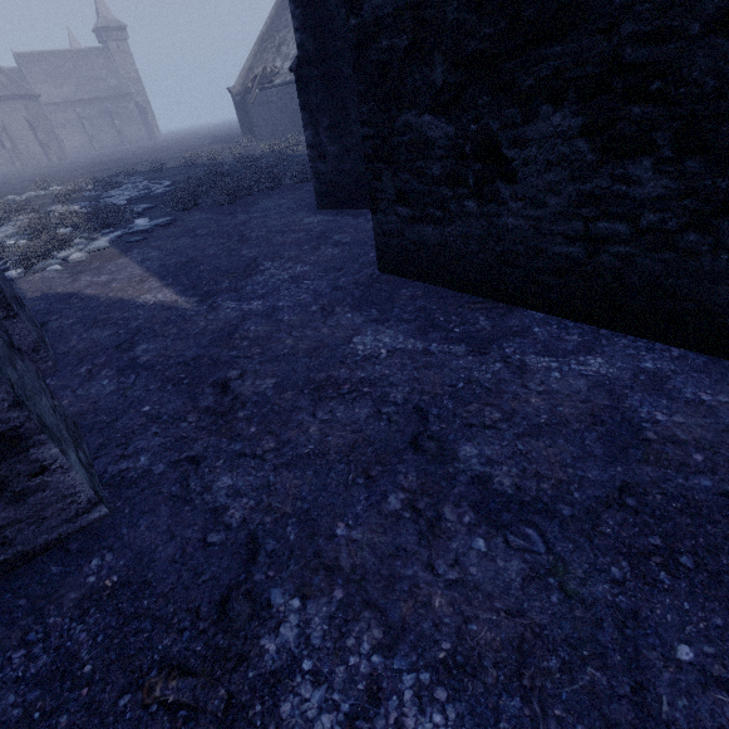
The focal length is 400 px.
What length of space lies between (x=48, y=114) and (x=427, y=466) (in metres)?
84.0

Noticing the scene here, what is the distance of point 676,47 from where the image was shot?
6.92 feet

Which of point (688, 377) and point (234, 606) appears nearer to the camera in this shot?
point (234, 606)

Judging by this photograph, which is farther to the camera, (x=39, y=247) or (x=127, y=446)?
(x=39, y=247)

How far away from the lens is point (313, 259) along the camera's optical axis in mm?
5469

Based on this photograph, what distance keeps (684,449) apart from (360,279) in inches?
133

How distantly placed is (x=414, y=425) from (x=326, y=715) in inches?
58.3

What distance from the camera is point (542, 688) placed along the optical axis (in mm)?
1331

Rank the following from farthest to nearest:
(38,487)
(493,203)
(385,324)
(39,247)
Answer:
(39,247) > (385,324) > (493,203) > (38,487)

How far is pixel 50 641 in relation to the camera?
66.6 inches

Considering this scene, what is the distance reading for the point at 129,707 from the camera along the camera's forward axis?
1451 mm

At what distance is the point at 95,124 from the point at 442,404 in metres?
84.3

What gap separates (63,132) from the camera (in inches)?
2457

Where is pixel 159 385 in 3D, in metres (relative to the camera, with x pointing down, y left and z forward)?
(0.18, 1.69, 3.32)

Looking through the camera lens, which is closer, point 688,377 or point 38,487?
point 38,487

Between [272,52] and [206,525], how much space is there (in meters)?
32.8

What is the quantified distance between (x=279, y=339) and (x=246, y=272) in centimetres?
211

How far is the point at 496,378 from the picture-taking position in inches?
109

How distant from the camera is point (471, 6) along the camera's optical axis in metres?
2.73

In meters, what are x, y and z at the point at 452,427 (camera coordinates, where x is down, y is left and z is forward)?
(0.39, -0.54, 2.43)

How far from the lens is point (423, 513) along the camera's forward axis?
1.96 meters

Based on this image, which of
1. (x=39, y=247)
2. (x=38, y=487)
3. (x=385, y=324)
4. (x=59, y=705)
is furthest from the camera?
(x=39, y=247)

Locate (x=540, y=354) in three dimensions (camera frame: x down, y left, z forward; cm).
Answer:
(-7, -128, 293)
